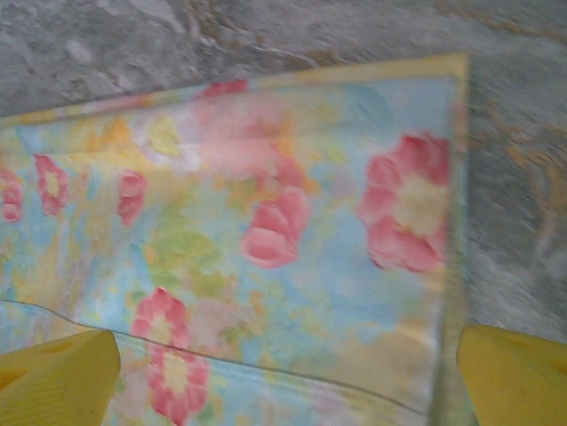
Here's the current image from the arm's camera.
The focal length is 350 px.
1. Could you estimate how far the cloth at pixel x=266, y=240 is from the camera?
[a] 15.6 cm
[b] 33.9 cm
[a]
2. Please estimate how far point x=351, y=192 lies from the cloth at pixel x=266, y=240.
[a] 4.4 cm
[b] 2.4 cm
[a]
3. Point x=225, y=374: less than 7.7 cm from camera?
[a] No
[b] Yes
[a]
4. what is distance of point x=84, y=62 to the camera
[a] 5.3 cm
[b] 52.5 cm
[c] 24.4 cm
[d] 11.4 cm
[c]
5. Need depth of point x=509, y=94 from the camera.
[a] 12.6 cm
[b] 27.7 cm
[a]
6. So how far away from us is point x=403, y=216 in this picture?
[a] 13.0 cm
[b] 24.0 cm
[a]
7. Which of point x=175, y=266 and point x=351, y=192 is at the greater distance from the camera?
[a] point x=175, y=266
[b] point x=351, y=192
[a]
